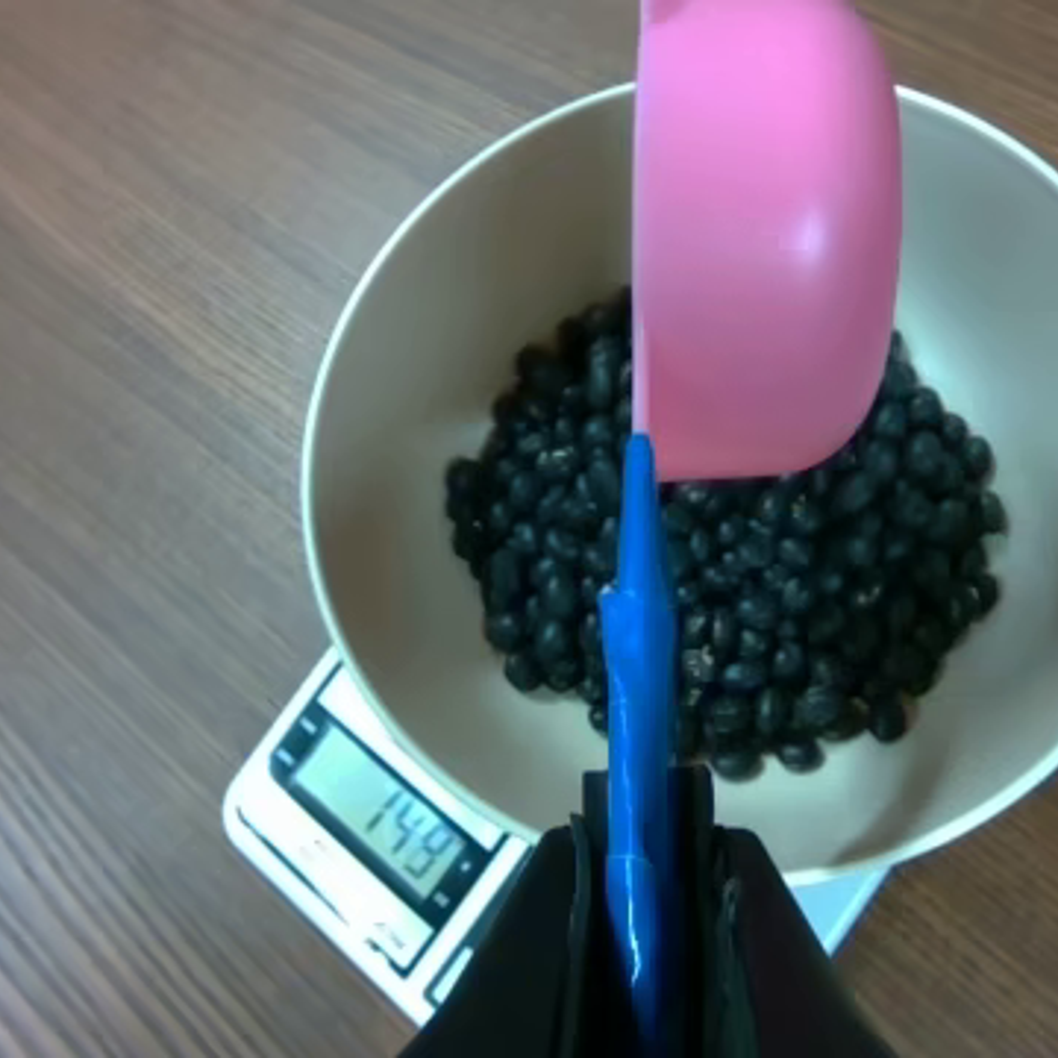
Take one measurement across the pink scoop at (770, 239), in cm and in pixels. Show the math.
True span ≈ 3.3 cm
Edge pixels: (636, 239), (897, 239)
Apparent span = 897 - 636 = 261 px
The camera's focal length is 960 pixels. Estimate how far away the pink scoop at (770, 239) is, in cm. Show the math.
Depth = focal length × true span / apparent span = 960 × 3.3 / 261 = 12.1 cm
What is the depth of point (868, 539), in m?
0.219
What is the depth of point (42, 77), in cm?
38.1
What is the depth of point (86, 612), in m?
0.303
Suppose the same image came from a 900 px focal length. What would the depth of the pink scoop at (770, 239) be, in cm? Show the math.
Depth = focal length × true span / apparent span = 900 × 3.3 / 261 = 11.4 cm
